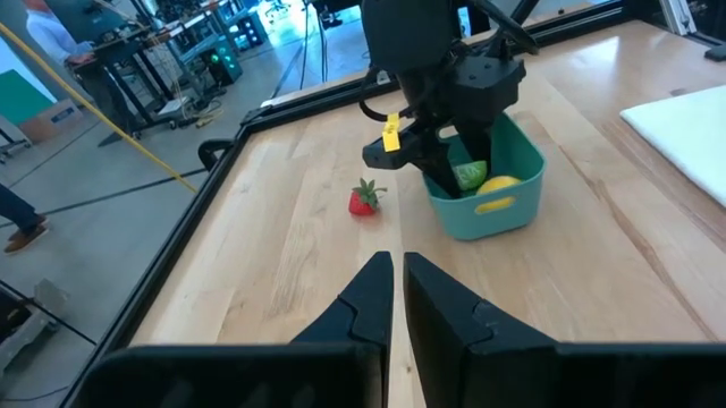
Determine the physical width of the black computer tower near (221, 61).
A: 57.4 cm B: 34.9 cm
B
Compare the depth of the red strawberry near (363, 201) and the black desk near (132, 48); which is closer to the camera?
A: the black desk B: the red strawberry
B
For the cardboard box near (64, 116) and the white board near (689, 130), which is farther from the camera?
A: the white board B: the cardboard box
B
